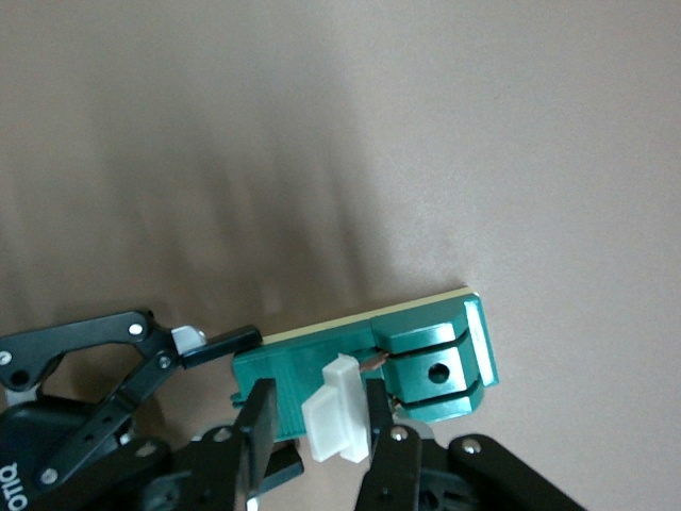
the spot at x=498, y=424 range from camera: 218 mm
extra camera distance the spot at x=529, y=346 compared to the spot at x=439, y=450: 99 mm
the spot at x=537, y=408 distance from viewpoint: 217 mm
distance the spot at x=529, y=346 to the spot at x=250, y=331: 143 mm
